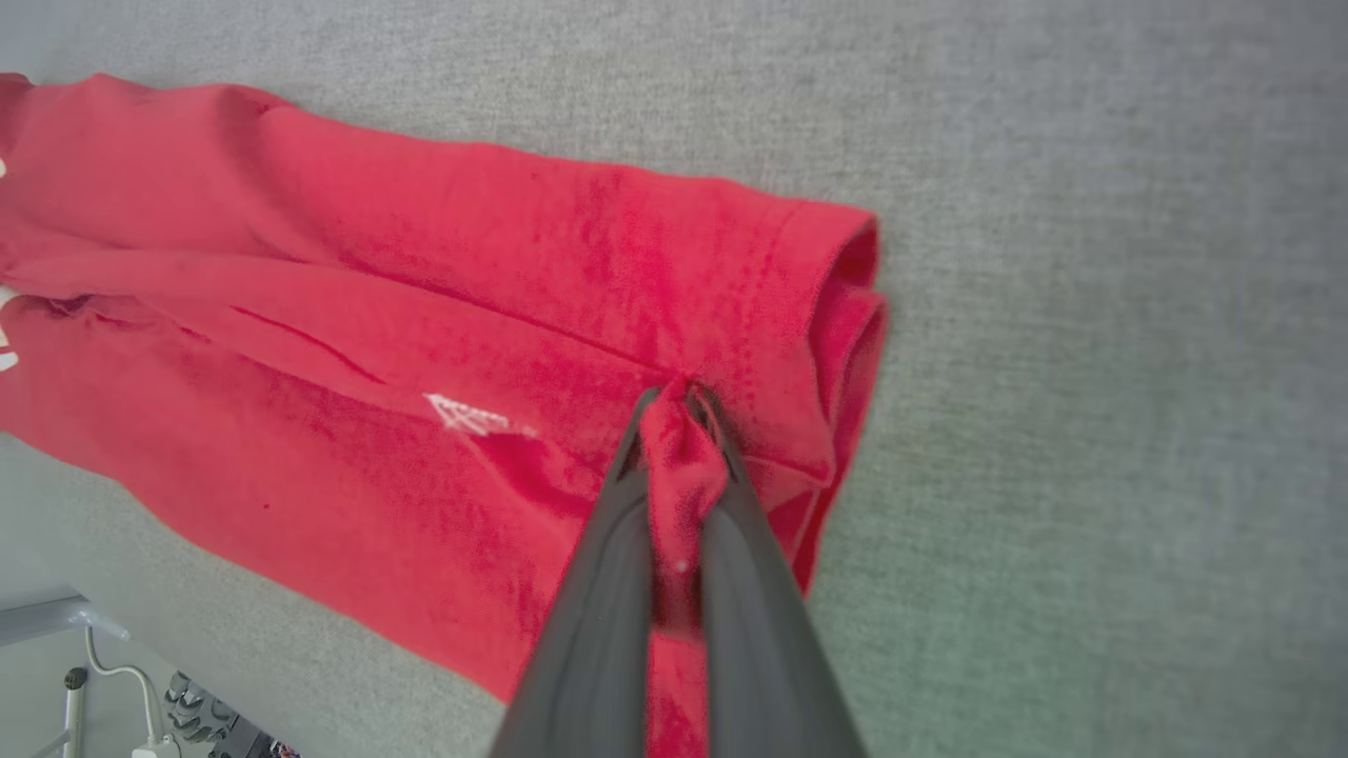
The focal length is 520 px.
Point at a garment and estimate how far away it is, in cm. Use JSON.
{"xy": [422, 317], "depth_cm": 12.3}
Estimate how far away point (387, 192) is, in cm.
13.0
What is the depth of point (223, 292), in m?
0.145
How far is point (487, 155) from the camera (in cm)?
12.3
